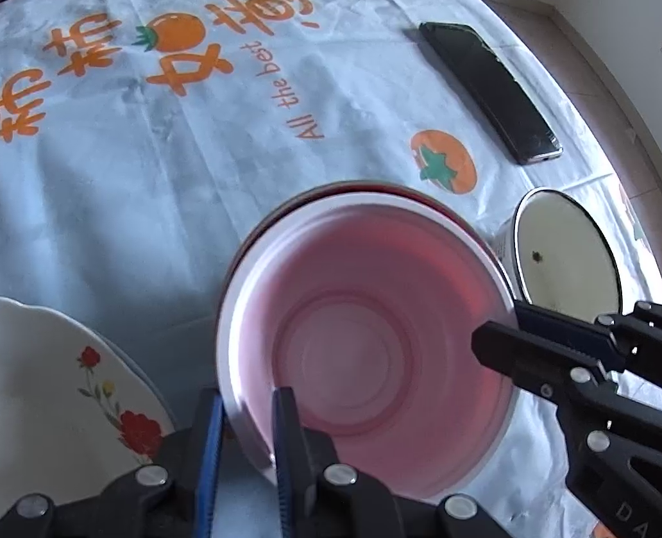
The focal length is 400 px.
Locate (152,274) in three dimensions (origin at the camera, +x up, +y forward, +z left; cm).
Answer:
(-0.2, 18.3, 8.9)

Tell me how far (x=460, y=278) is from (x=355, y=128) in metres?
0.136

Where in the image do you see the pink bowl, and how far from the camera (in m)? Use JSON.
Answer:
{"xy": [362, 351], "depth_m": 0.178}

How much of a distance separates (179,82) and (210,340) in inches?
6.87

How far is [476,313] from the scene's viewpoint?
158 millimetres

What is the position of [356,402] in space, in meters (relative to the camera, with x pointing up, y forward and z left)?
(-0.060, 0.173, -0.013)

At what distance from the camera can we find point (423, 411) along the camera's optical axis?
0.164m

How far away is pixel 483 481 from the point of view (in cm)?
19.3

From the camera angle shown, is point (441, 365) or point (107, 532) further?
point (441, 365)

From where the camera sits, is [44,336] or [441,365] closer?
[44,336]

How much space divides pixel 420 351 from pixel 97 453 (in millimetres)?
151

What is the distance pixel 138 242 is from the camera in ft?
0.611

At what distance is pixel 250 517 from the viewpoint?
6.14 inches

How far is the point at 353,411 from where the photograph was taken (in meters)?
0.171

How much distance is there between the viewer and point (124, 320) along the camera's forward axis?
6.73 inches

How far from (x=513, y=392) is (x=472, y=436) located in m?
0.024

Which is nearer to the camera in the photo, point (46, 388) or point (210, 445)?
point (210, 445)

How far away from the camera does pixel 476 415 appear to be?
0.147 metres
